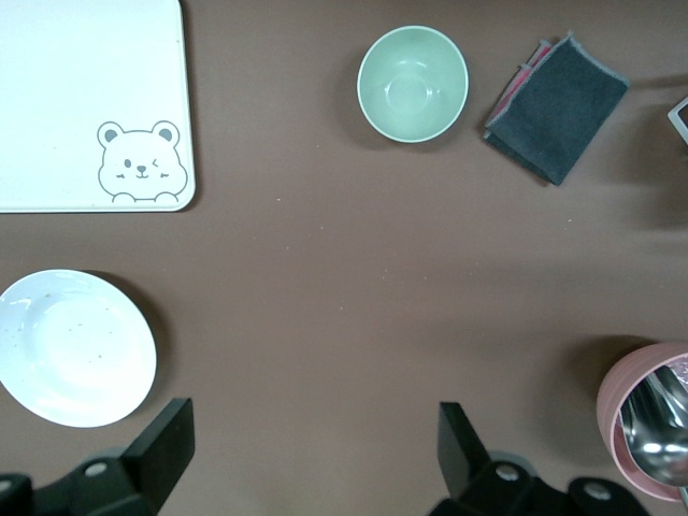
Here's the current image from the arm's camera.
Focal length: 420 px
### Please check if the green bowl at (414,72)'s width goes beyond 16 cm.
no

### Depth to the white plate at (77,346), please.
57.6 cm

